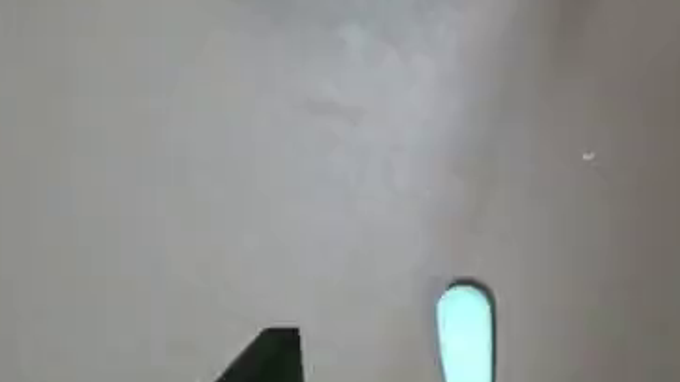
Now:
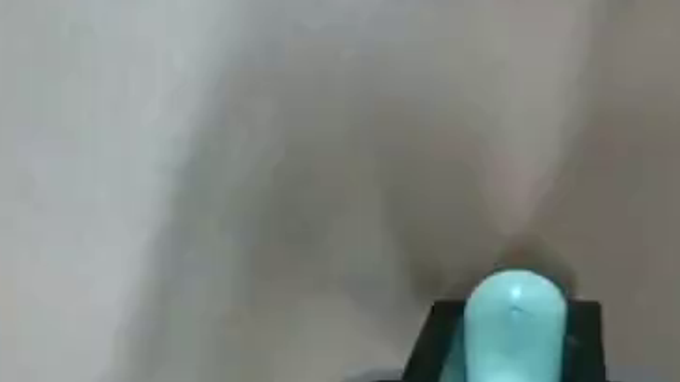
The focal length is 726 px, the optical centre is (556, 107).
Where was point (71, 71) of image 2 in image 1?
[255, 208]
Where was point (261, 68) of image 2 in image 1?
[344, 195]
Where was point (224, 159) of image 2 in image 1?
[333, 240]
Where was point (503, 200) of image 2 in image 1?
[471, 242]
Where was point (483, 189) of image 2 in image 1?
[460, 238]
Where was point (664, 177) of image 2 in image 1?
[548, 221]
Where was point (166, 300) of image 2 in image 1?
[316, 312]
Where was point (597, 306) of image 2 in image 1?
on the gripper
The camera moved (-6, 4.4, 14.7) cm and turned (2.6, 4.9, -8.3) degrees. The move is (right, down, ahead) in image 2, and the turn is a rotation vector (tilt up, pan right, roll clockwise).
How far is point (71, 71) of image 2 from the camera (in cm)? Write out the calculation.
Match in image 1: (255, 208)
Lens distortion: small
With the camera's turn undone = (255, 208) rotated by (-2.6, -4.9, 8.3) degrees = (163, 195)
Disparity in y = 195 - 71 = 124 px
Pixels from centre = 195 - 107 = 88 px
Depth = (focal length · move down - pixels from centre · move ahead) / disparity = (726 · 4.4 - 88 · 14.7) / 124 = (3194.4 - 1293.6) / 124 = 1900.8 / 124 = 15.3 cm
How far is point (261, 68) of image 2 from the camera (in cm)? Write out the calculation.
Match in image 1: (344, 195)
Lens distortion: small
With the camera's turn undone = (344, 195) rotated by (-2.6, -4.9, 8.3) degrees = (260, 194)
Disparity in y = 194 - 68 = 126 px
Pixels from centre = 194 - 107 = 87 px
Depth = (focal length · move down - pixels from centre · move ahead) / disparity = (726 · 4.4 - 87 · 14.7) / 126 = (3194.4 - 1278.9) / 126 = 1915.5 / 126 = 15.2 cm
